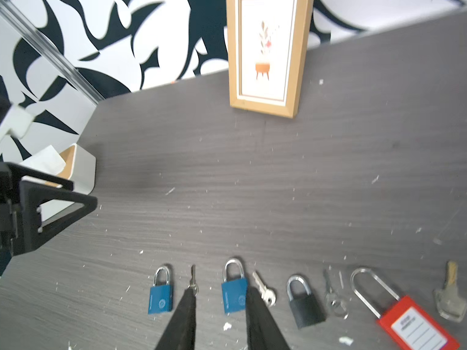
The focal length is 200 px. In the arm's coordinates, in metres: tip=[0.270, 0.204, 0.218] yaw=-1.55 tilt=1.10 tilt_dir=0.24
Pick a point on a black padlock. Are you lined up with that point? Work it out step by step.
Black padlock: pixel (305, 301)
Where the gripper would land if it went straight down: (286, 313)
Error right in the picture ≈ 0.024 m
Error up in the picture ≈ 0.010 m
Picture right, in the arm's axes = (cos(yaw), sin(yaw)) = (cos(-1.55), sin(-1.55)) = (0.021, -1.000)
Picture up, in the arm's axes = (-sin(yaw), cos(yaw)) = (1.000, 0.021)
Move = error right * picture right + error up * picture up = 0.024 * (0.021, -1.000) + 0.010 * (1.000, 0.021) = (0.011, -0.024) m
Target = tip + move = (0.270, 0.204) + (0.011, -0.024) = (0.281, 0.180) m
Length of the move = sqrt(0.011^2 + (-0.024)^2) = 0.026 m
Lined up (within 0.02 m)? 0.026 >= 0.02, so no
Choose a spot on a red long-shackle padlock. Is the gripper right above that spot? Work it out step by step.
Red long-shackle padlock: pixel (411, 328)
Where the gripper would land if it went straight down: (286, 313)
Error right in the picture ≈ 0.115 m
Error up in the picture ≈ -0.014 m
Picture right, in the arm's axes = (cos(yaw), sin(yaw)) = (cos(-1.55), sin(-1.55)) = (0.021, -1.000)
Picture up, in the arm's axes = (-sin(yaw), cos(yaw)) = (1.000, 0.021)
Move = error right * picture right + error up * picture up = 0.115 * (0.021, -1.000) + (-0.014) * (1.000, 0.021) = (-0.012, -0.115) m
Target = tip + move = (0.270, 0.204) + (-0.012, -0.115) = (0.258, 0.089) m
Length of the move = sqrt((-0.012)^2 + (-0.115)^2) = 0.116 m
Lined up (within 0.02 m)? 0.116 >= 0.02, so no
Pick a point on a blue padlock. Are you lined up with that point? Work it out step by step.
Blue padlock: pixel (160, 293)
Where the gripper would land if it went straight down: (286, 313)
Error right in the picture ≈ -0.177 m
Error up in the picture ≈ 0.030 m
Picture right, in the arm's axes = (cos(yaw), sin(yaw)) = (cos(-1.55), sin(-1.55)) = (0.021, -1.000)
Picture up, in the arm's axes = (-sin(yaw), cos(yaw)) = (1.000, 0.021)
Move = error right * picture right + error up * picture up = -0.177 * (0.021, -1.000) + 0.030 * (1.000, 0.021) = (0.026, 0.178) m
Target = tip + move = (0.270, 0.204) + (0.026, 0.178) = (0.296, 0.382) m
Length of the move = sqrt(0.026^2 + 0.178^2) = 0.180 m
Lined up (within 0.02 m)? 0.180 >= 0.02, so no
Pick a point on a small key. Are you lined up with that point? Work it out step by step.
Small key: pixel (192, 279)
Where the gripper would land if it went straight down: (286, 313)
Error right in the picture ≈ -0.132 m
Error up in the picture ≈ 0.046 m
Picture right, in the arm's axes = (cos(yaw), sin(yaw)) = (cos(-1.55), sin(-1.55)) = (0.021, -1.000)
Picture up, in the arm's axes = (-sin(yaw), cos(yaw)) = (1.000, 0.021)
Move = error right * picture right + error up * picture up = -0.132 * (0.021, -1.000) + 0.046 * (1.000, 0.021) = (0.043, 0.133) m
Target = tip + move = (0.270, 0.204) + (0.043, 0.133) = (0.313, 0.337) m
Length of the move = sqrt(0.043^2 + 0.133^2) = 0.140 m
Lined up (within 0.02 m)? 0.140 >= 0.02, so no
